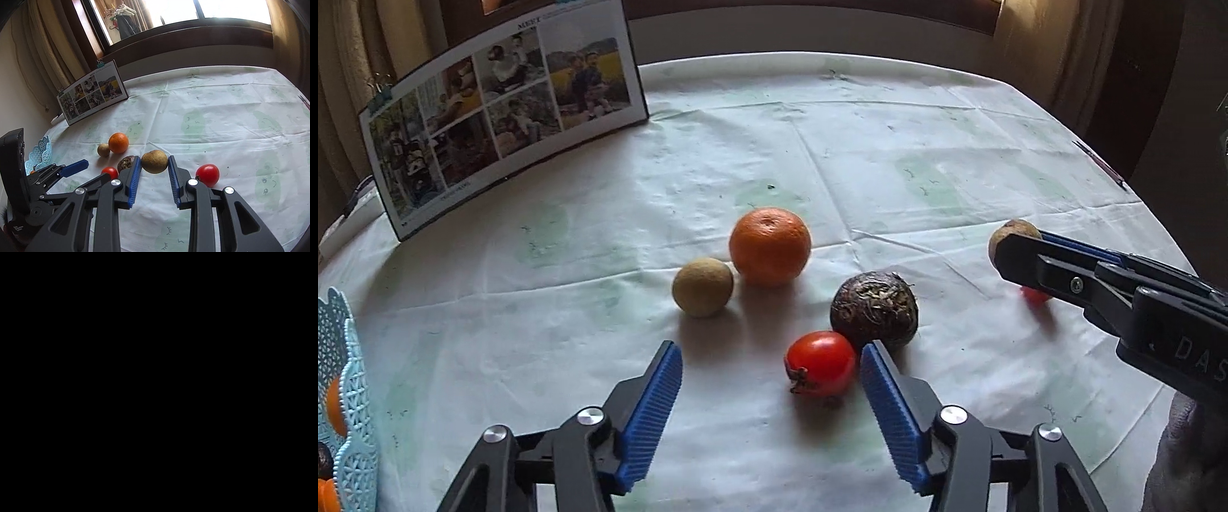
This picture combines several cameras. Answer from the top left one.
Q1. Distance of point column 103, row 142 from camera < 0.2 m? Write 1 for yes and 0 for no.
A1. 0

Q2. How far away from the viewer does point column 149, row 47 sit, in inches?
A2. 23.3 in

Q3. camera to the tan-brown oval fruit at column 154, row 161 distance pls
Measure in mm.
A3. 112 mm

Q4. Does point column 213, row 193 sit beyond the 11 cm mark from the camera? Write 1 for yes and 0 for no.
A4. 0

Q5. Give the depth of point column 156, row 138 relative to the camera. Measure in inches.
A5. 8.4 in

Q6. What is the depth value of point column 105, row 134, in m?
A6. 0.275 m

